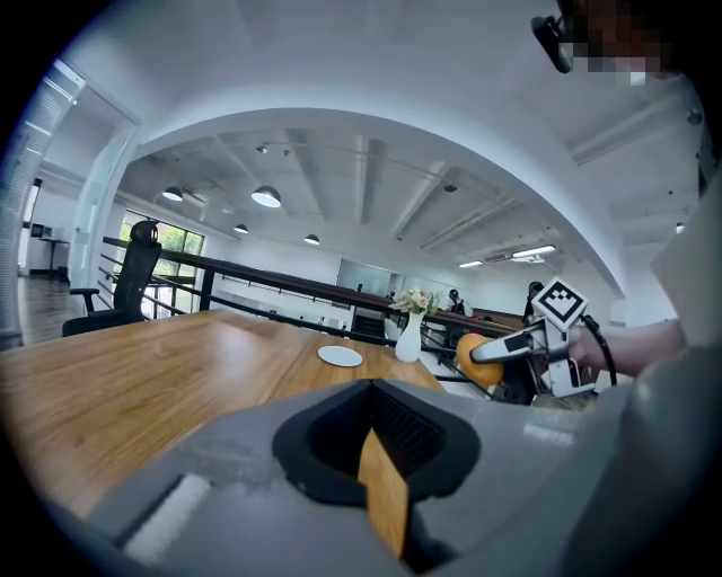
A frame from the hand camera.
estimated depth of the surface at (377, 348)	76.7 cm
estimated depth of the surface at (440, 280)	577.8 cm
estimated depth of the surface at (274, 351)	50.3 cm
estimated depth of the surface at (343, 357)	57.2 cm
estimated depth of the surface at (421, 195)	338.7 cm
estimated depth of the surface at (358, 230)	572.0 cm
